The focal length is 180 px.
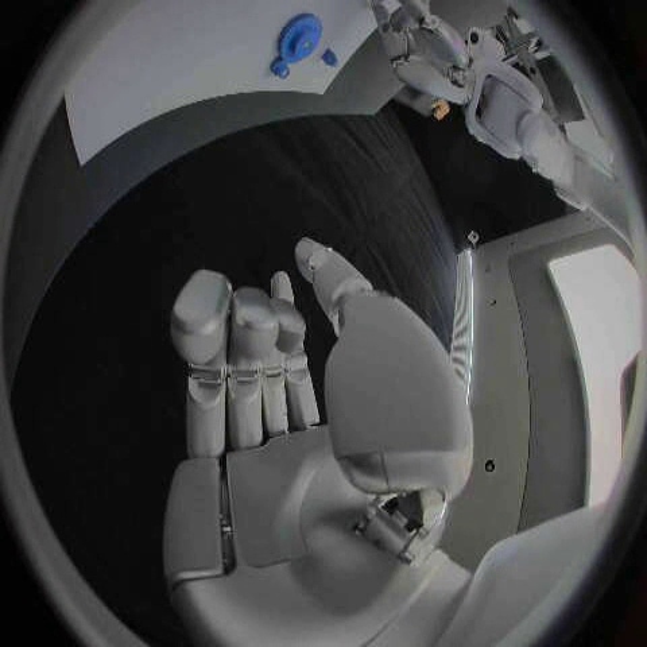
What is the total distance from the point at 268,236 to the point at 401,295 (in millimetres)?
873

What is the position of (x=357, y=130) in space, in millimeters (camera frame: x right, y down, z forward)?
(304, -1186, 1071)

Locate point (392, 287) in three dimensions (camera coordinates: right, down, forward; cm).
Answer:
(46.5, -17.9, 106.8)

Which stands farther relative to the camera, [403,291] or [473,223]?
[473,223]

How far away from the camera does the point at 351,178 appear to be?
0.947 m

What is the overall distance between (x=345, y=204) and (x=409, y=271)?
2.081 feet

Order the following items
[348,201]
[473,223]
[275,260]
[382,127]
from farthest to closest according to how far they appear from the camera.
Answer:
[473,223] → [382,127] → [348,201] → [275,260]

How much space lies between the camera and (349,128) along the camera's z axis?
1.015m

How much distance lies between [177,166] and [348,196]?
925 millimetres

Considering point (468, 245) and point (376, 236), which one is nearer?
point (376, 236)

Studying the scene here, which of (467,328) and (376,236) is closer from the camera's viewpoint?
(376,236)

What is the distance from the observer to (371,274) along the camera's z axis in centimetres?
96.0

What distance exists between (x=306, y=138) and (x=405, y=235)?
35.11 inches

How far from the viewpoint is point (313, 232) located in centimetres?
76.7

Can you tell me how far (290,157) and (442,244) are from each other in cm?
193.4

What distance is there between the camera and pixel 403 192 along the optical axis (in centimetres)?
133.3

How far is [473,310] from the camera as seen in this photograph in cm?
165.2

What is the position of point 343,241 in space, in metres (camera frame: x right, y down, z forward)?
(0.124, -0.325, 0.864)

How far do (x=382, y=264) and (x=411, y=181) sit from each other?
1.144 meters

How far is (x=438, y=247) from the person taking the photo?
167.4 centimetres

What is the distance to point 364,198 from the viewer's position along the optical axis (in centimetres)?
99.8

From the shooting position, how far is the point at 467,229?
6.705 ft

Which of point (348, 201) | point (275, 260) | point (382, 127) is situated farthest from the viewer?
point (382, 127)
